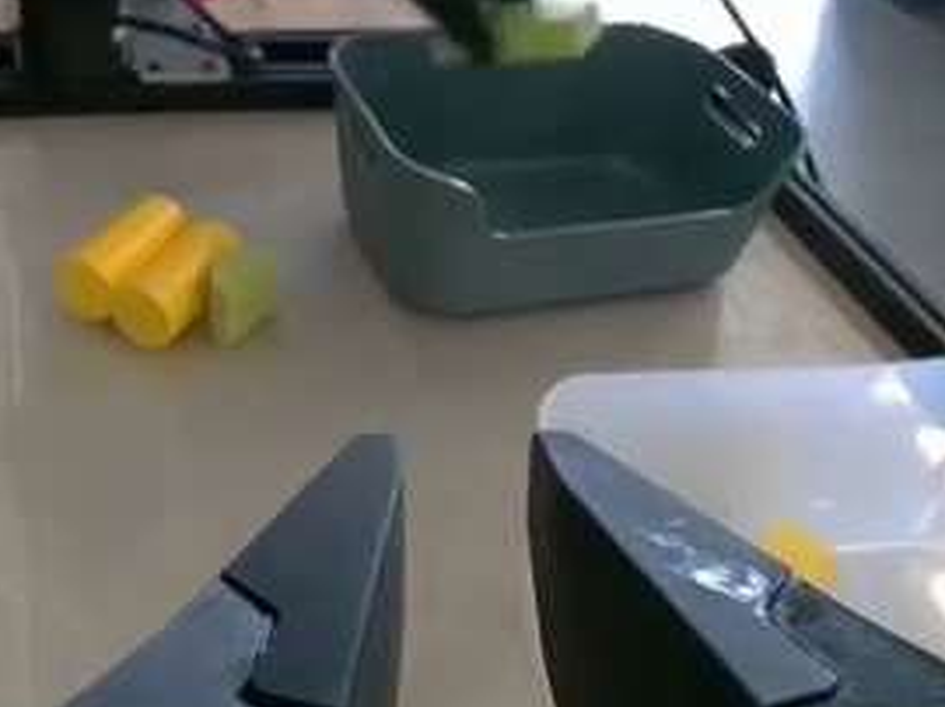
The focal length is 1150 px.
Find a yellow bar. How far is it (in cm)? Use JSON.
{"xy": [120, 250], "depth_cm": 47.5}
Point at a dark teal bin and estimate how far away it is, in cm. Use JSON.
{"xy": [565, 183], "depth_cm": 60.8}
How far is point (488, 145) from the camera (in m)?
0.60
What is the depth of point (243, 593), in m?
0.07
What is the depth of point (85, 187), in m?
0.56
